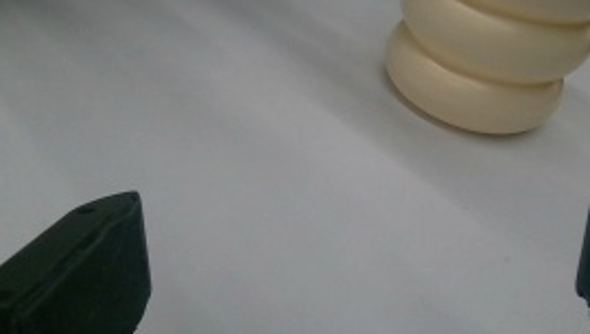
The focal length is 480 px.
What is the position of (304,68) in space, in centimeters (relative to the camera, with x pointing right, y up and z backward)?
(0.6, 5.6, -27.1)

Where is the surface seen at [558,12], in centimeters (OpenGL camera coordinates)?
(11.4, 6.7, -19.9)

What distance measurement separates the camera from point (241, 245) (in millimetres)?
171

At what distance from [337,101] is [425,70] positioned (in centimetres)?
4.8

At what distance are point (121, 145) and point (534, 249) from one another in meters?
0.18

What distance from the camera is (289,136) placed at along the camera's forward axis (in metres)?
0.22

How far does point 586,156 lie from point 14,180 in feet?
0.91

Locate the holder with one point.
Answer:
(501,16)

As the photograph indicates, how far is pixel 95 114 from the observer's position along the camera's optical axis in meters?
0.21

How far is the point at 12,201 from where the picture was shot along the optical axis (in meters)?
0.17

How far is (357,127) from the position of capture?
0.24m

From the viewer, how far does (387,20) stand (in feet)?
1.12

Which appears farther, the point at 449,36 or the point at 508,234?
the point at 449,36

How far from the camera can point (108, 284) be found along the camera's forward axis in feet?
0.25

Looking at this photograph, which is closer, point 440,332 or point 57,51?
point 440,332

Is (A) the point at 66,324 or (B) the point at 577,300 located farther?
(B) the point at 577,300

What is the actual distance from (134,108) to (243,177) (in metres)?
0.06

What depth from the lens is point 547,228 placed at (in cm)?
20.5
